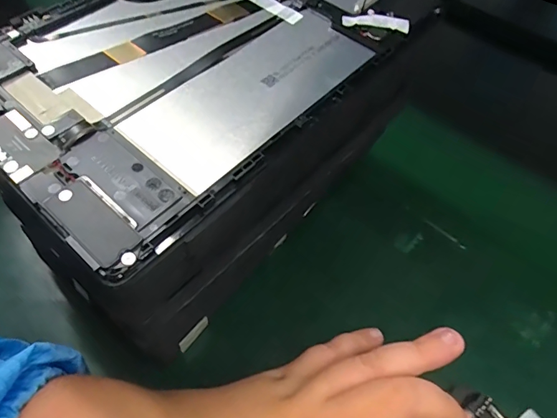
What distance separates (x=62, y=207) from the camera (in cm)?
14.4

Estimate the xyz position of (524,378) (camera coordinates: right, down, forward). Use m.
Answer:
(0.152, 0.105, 0.284)

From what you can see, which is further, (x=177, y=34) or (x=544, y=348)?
(x=544, y=348)

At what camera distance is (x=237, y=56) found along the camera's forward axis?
0.208 m

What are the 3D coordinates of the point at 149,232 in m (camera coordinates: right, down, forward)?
(-0.045, 0.008, 0.144)

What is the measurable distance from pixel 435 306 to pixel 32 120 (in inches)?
10.54

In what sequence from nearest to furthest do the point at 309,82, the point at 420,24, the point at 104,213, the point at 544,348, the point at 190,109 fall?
the point at 104,213
the point at 190,109
the point at 309,82
the point at 420,24
the point at 544,348

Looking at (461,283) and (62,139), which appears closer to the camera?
(62,139)

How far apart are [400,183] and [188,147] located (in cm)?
23.0

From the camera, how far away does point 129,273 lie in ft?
0.449

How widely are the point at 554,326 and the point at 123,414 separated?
27.8 cm

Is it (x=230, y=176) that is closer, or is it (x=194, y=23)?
(x=230, y=176)

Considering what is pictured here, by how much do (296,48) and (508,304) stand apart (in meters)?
0.226

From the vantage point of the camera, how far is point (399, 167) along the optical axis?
36.2 cm

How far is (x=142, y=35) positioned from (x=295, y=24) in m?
0.081

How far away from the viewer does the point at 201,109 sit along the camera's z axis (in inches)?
7.22

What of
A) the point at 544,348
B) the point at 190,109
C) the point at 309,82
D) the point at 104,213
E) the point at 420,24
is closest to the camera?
the point at 104,213

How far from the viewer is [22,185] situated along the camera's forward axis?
0.481 feet

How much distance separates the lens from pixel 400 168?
36.3cm

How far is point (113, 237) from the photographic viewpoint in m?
0.139

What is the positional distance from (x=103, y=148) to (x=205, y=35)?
9.1cm

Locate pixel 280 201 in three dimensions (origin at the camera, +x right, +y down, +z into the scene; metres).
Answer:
(0.000, -0.004, 0.226)

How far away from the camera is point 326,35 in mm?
226
